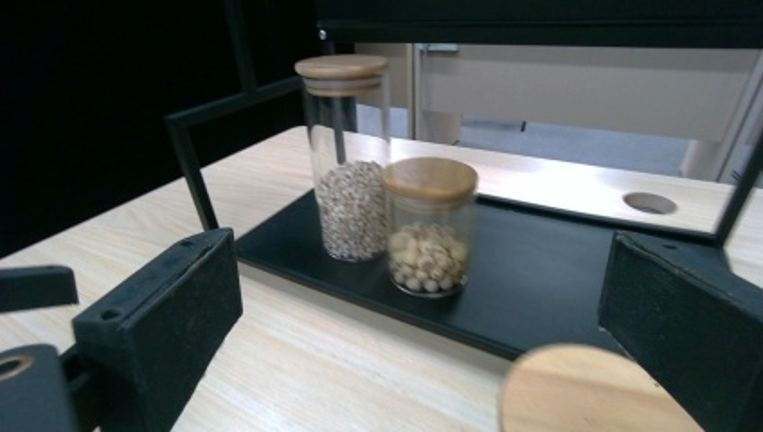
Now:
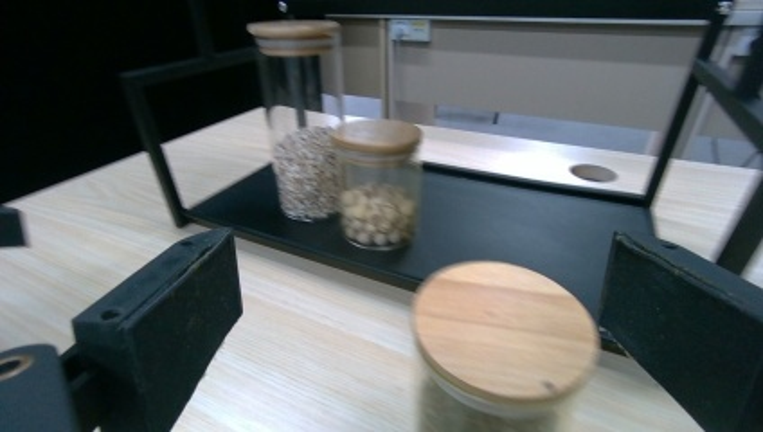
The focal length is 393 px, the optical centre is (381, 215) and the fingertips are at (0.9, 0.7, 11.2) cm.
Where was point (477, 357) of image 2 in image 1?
out of view
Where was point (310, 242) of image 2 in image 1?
[357, 287]
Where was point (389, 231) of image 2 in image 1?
[441, 278]
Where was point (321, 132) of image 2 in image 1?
[366, 168]
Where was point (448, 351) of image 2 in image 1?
out of view
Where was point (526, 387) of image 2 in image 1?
out of view
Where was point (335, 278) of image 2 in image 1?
[385, 327]
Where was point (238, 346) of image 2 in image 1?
[287, 407]
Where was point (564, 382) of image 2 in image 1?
out of view
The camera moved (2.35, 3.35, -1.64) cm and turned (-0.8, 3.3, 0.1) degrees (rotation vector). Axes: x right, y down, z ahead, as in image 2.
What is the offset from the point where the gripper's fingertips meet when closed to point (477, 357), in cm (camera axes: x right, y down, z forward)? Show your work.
In image 1: out of view, so can't triangulate
Estimated depth ≈ 15.5 cm
Right of the camera = (x - centre x) · depth / focal length = (477 - 381) · 15.5 / 393 = 3.8 cm
Down from the camera = (y - centre y) · depth / focal length = (357 - 215) · 15.5 / 393 = 5.6 cm
Offset = (right, down, depth) - fingertips = (3.8, 5.6, 15.5) - (0.9, 0.7, 11.2) = (2.9, 4.9, 4.3) cm
Between the fingers? no
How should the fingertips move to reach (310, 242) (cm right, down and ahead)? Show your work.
In image 1: (357, 287)
Lens distortion: small
Without the rotation = (357, 287) rotated by (0.8, -3.3, -0.1) degrees = (334, 282)
Disparity in y = 282 - 242 = 40 px
Pixels from centre = 282 - 215 = 67 px
Depth = (focal length · move down - pixels from centre · move ahead) / disparity = (393 · 3.35 - 67 · (-1.64)) / 40 = (1316.55 - (-109.88)) / 40 = 1426.43 / 40 = 35.7 cm
Right of the camera = (x - centre x) · depth / focal length = (310 - 381) · 35.7 / 393 = -6.4 cm
Down from the camera = (y - centre y) · depth / focal length = (242 - 215) · 35.7 / 393 = 2.5 cm
Offset = (right, down, depth) - fingertips = (-6.4, 2.5, 35.7) - (0.9, 0.7, 11.2) = (-7.3, 1.8, 24.5) cm
Between the fingers? no
